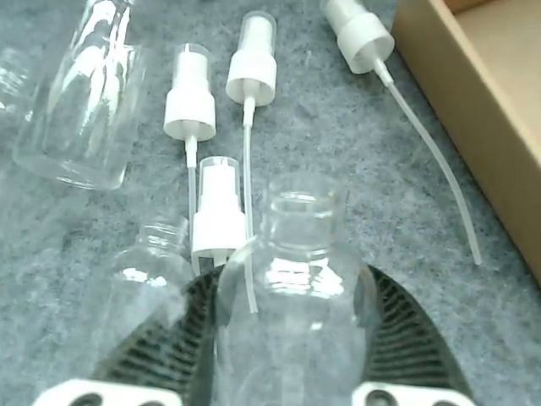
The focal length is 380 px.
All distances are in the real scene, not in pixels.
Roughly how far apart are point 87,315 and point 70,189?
5.9 centimetres

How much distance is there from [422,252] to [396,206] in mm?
23

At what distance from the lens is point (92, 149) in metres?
0.18

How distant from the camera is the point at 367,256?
168 mm

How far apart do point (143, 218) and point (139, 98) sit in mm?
62

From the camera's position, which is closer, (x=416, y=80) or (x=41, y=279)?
(x=41, y=279)

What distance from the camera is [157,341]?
0.287ft

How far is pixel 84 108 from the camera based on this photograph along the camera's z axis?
0.19m

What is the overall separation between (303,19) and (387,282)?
0.15 m

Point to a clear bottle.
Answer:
(292, 288)

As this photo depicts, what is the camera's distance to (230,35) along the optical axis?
0.20 metres

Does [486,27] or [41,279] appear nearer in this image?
[41,279]

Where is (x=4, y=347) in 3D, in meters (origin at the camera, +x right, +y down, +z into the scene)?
(-0.118, 0.061, 0.161)

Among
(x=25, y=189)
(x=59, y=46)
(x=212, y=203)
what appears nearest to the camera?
(x=212, y=203)

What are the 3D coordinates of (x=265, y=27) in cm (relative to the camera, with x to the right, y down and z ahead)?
(-0.7, -8.5, 18.4)

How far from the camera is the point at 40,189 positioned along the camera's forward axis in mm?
180

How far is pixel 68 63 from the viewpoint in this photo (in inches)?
7.82

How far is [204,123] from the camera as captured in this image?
17.0cm
